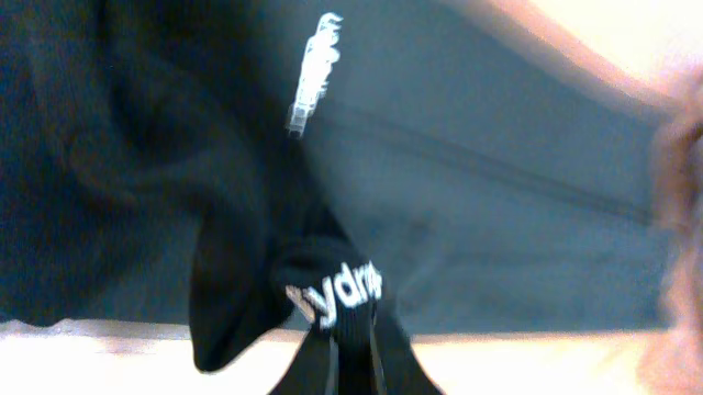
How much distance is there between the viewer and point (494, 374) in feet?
0.940

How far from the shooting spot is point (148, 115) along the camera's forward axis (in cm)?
18.1

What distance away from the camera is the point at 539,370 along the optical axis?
1.028 feet

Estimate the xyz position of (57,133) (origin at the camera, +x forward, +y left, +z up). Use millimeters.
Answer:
(157, 132, 29)

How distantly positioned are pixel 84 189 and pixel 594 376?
444 mm

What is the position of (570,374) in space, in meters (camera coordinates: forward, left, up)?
(0.331, -0.203, -0.165)

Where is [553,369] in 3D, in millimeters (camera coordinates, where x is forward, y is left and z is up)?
(321, -181, -155)

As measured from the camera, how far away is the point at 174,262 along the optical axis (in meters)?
0.180

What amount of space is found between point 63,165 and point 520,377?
350mm

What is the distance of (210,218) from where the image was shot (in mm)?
183

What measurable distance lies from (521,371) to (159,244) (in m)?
0.298

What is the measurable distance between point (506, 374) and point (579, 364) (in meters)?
0.102

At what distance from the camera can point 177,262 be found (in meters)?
0.180

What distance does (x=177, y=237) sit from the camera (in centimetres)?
18.1

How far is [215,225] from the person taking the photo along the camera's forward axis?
7.21 inches

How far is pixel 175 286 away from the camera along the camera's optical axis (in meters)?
0.179
